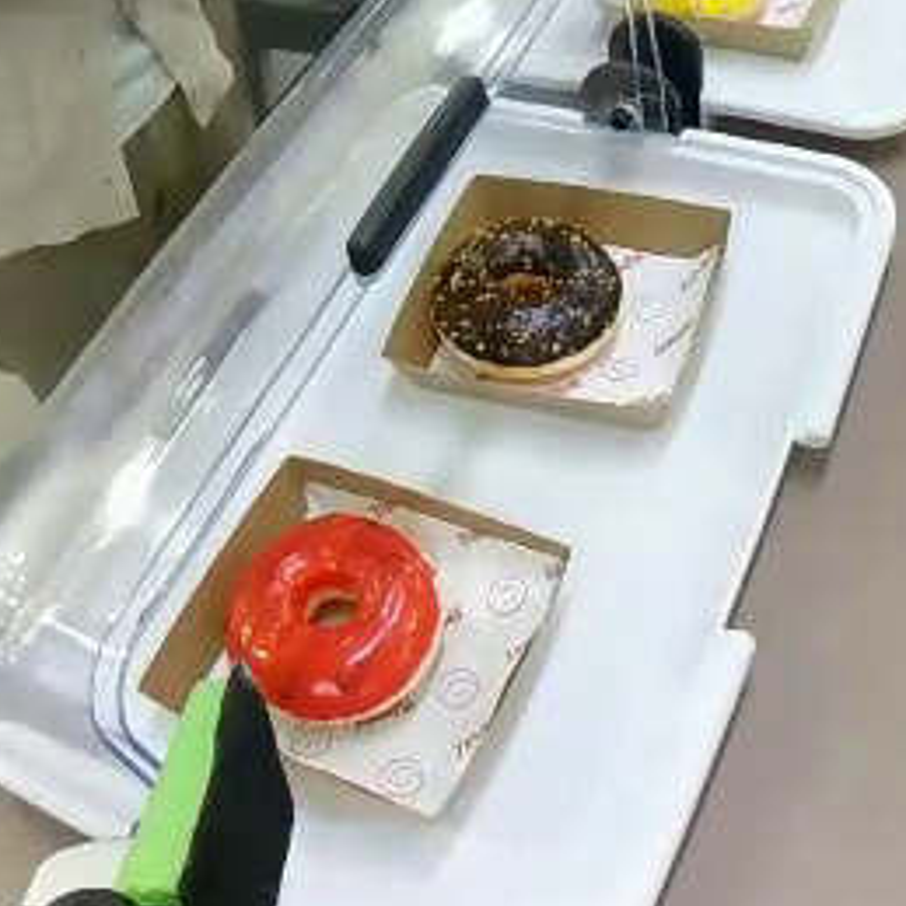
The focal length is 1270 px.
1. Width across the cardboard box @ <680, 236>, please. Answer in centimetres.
14.4
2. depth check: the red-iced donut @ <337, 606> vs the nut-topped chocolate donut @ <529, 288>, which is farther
nut-topped chocolate donut
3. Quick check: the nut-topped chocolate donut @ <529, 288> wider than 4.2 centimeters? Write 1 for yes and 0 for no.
1
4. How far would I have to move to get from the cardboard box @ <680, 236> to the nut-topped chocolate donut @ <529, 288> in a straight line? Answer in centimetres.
8.6
